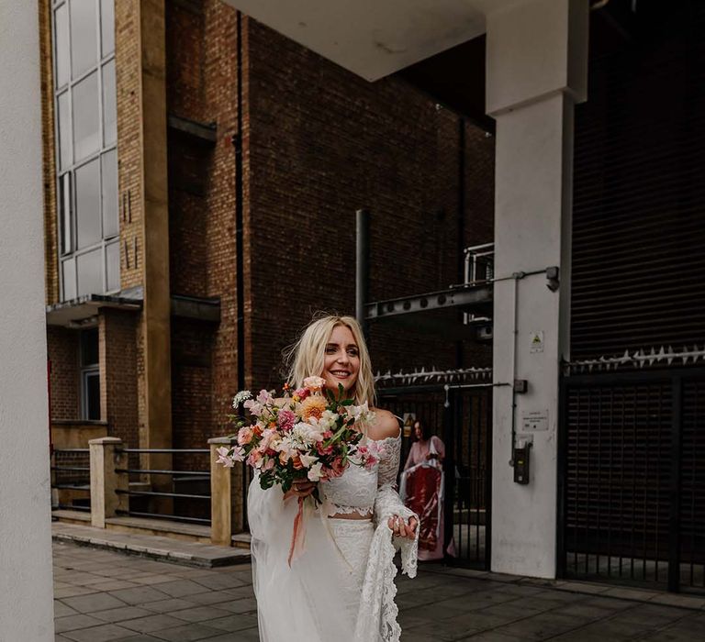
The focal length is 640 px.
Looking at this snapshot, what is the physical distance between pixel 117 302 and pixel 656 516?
9.87 metres

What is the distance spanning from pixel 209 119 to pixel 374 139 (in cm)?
395

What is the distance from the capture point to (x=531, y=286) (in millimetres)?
7250

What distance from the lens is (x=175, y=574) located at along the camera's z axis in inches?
289

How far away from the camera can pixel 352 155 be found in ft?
48.8

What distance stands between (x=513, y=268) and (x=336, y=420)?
5346 millimetres

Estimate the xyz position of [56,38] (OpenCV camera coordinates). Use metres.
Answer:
(-7.10, -6.79, 15.44)

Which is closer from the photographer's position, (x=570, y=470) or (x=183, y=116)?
(x=570, y=470)

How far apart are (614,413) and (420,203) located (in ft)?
30.7

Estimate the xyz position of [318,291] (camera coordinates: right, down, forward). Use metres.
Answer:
(-0.76, -0.66, 14.20)

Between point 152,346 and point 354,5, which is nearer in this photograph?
point 354,5

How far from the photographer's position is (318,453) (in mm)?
2527

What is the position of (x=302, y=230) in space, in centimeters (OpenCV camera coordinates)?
(-107, -194, 1381)

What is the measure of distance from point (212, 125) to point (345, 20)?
6086 mm

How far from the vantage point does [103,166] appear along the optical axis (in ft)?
46.4

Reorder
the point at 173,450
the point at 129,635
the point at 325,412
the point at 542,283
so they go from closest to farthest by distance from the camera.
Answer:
1. the point at 325,412
2. the point at 129,635
3. the point at 542,283
4. the point at 173,450

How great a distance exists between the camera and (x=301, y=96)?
45.5ft

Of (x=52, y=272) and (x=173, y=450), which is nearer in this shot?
(x=173, y=450)

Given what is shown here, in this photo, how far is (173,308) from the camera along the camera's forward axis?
42.5 feet

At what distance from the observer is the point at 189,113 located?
13.7 m

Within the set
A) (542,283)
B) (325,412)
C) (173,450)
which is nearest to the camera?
(325,412)

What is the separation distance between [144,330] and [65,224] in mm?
4579

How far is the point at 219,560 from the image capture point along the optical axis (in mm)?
7613
